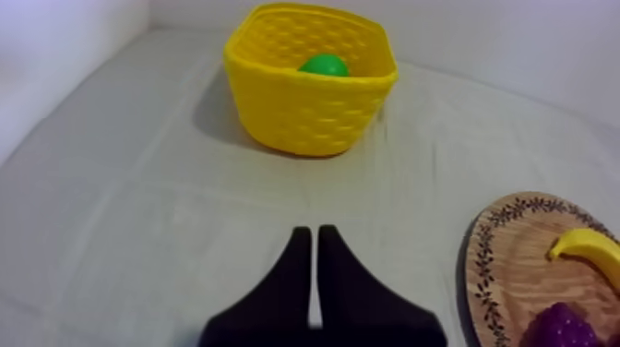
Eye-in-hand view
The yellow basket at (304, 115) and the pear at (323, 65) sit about 137 mm from each other.
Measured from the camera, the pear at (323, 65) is 477 mm away.
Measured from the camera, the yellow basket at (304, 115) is 374 mm away.
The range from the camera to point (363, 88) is 351 mm.
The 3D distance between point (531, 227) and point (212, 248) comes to 375 mm.
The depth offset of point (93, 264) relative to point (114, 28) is -271 mm.
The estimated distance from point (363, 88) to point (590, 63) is 613 mm.
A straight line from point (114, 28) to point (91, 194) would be 387 mm long.
